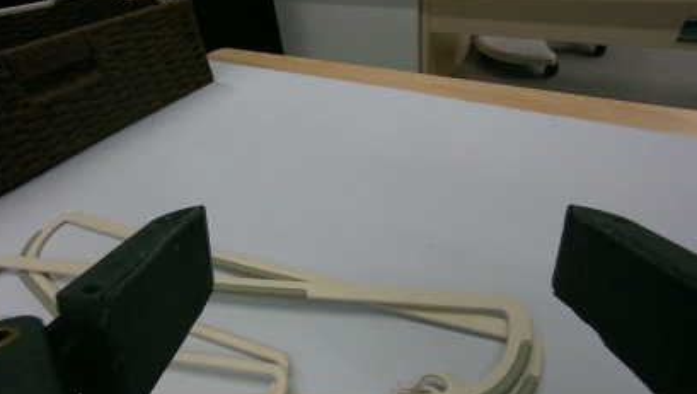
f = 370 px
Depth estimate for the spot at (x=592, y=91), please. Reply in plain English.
The depth of the spot at (x=592, y=91) is 153.5 centimetres.

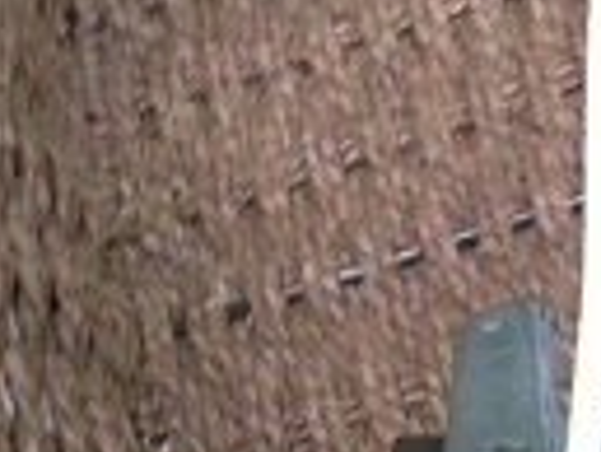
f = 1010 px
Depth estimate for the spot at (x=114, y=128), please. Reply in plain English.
The depth of the spot at (x=114, y=128) is 23.2 centimetres.

